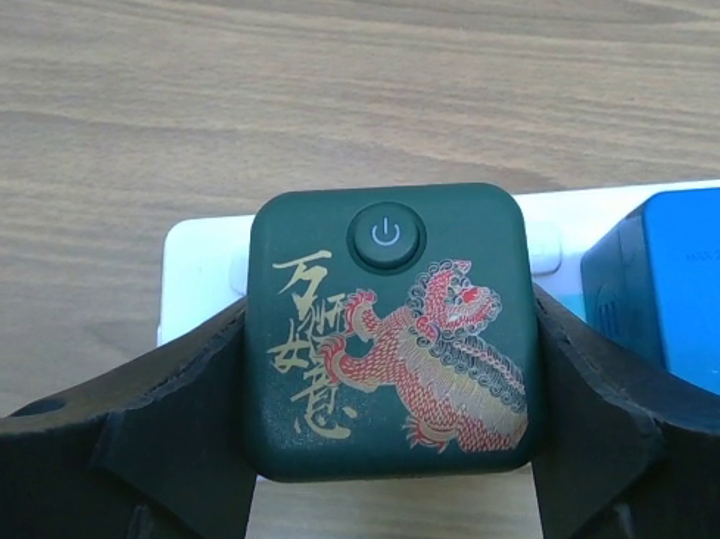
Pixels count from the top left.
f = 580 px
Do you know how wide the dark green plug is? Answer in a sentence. The width of the dark green plug is 5.1 cm.
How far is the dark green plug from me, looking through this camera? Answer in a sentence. The camera sees the dark green plug at a depth of 10.0 cm.
